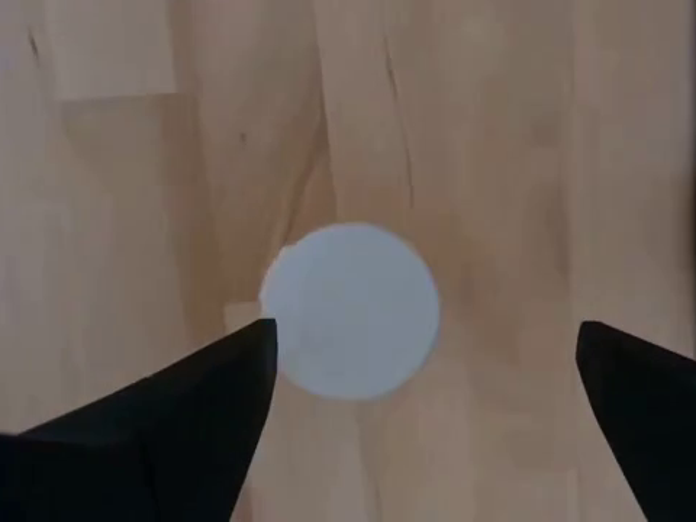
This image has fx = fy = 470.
What depth would a depth sensor at the camera report for the white cap located at 351,308?
Answer: 11.8cm
What depth would a depth sensor at the camera report for the spot at pixel 255,228?
Answer: 18.3cm
What depth would a depth sensor at the camera report for the spot at pixel 357,361?
Answer: 12.0cm
What depth would a depth sensor at the camera report for the spot at pixel 471,355?
Answer: 19.1cm
